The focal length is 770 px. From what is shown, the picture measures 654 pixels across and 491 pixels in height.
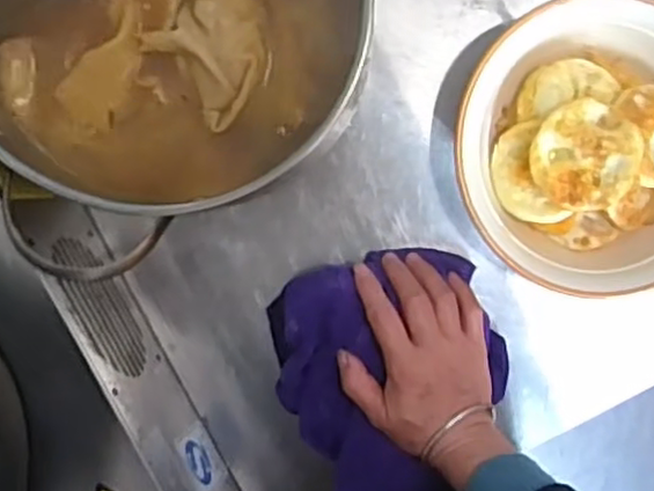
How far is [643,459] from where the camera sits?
55.23 inches

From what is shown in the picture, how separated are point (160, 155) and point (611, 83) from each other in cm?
32.2

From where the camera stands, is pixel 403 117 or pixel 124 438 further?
pixel 403 117

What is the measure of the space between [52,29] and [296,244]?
22.0cm

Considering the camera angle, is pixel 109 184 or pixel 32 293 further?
pixel 109 184

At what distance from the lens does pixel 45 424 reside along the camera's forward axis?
0.518m

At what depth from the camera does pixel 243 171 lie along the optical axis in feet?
1.745

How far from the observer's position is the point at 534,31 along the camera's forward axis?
51.9 cm

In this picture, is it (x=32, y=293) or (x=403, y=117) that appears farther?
(x=403, y=117)

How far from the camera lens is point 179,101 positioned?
533 millimetres

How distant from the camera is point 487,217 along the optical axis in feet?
1.740

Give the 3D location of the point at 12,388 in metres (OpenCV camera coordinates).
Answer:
(-0.191, 0.089, 0.517)

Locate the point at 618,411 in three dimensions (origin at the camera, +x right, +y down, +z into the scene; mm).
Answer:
(562, 322, 1402)

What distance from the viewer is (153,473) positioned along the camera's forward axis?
0.522 m

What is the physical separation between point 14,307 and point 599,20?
426 mm

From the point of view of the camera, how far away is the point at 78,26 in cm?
53.8

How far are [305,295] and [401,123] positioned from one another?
0.156m

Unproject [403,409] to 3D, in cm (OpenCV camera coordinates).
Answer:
(5.8, 12.2, 56.5)

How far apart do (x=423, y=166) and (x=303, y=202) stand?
0.324ft

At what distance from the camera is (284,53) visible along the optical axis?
53.1 cm

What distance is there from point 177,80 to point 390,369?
24.7 centimetres
